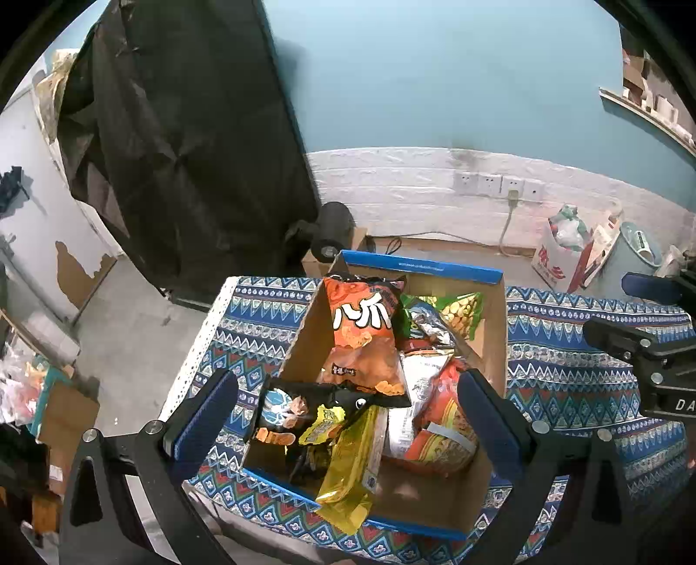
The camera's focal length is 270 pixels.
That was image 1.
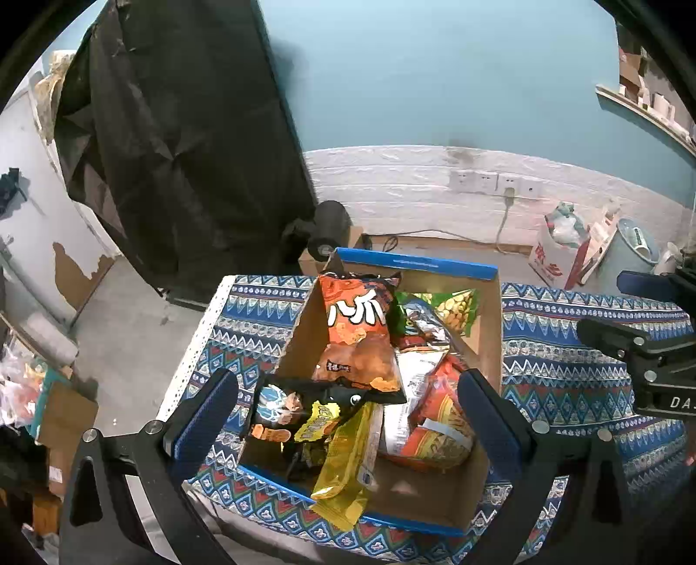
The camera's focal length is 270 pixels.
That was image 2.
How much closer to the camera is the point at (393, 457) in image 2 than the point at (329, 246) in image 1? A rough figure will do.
63 cm

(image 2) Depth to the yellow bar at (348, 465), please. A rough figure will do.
18 cm

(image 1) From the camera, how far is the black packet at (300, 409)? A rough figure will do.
21 cm

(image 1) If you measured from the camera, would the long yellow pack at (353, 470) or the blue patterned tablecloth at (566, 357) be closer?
The long yellow pack

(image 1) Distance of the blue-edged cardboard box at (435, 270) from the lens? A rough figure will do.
34 cm

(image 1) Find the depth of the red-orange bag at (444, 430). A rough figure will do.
23 cm

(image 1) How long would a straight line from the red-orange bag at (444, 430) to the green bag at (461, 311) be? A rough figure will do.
16 cm

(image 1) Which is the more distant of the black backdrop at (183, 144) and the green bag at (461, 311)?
The black backdrop

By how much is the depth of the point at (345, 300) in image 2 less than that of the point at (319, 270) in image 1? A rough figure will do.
66 cm

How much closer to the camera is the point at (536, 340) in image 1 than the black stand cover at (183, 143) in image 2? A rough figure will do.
8 cm

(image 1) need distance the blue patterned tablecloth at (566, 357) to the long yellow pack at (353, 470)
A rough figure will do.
36 cm

